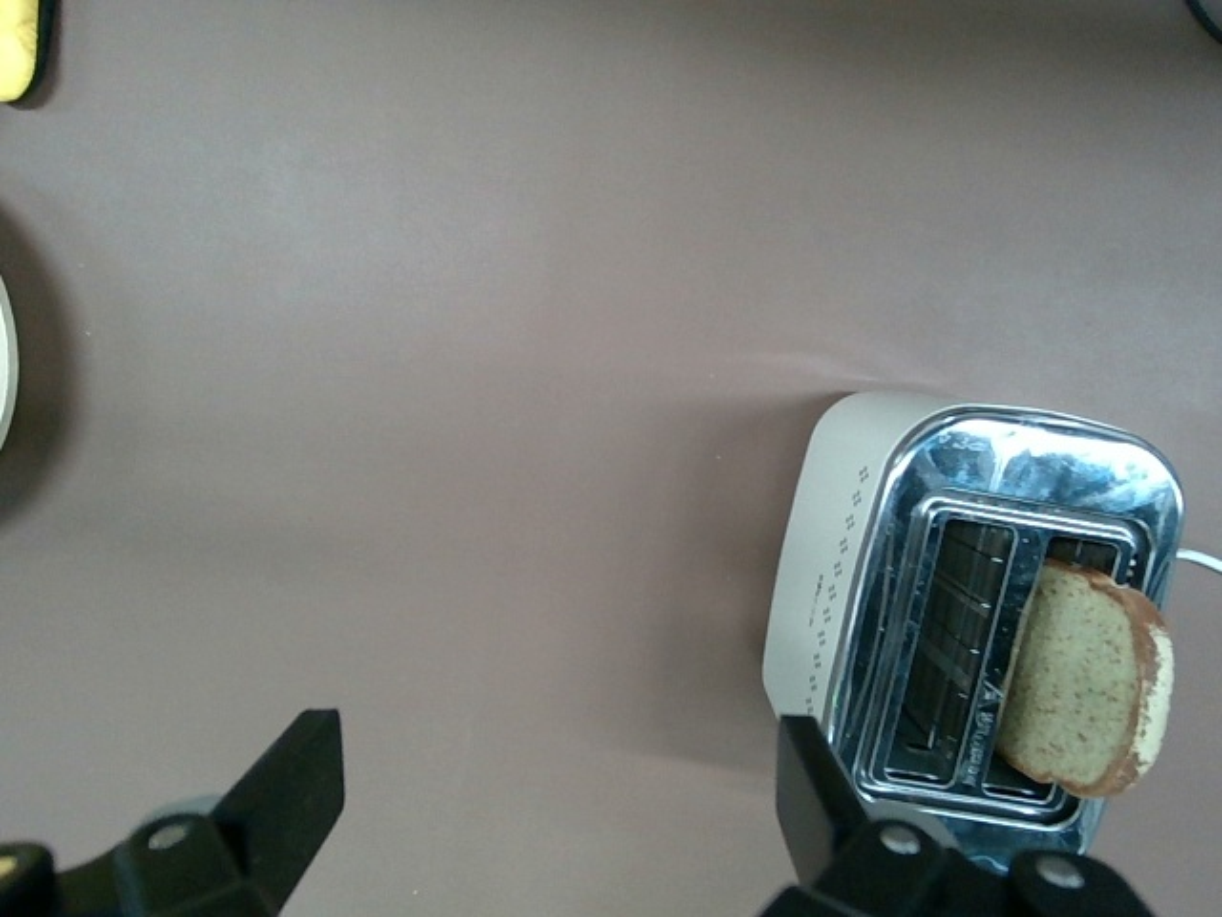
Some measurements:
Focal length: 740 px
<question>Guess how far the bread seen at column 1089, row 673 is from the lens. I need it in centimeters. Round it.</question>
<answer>34 cm or so.</answer>
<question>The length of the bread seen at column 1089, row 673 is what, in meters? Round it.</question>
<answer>My estimate is 0.10 m.</answer>
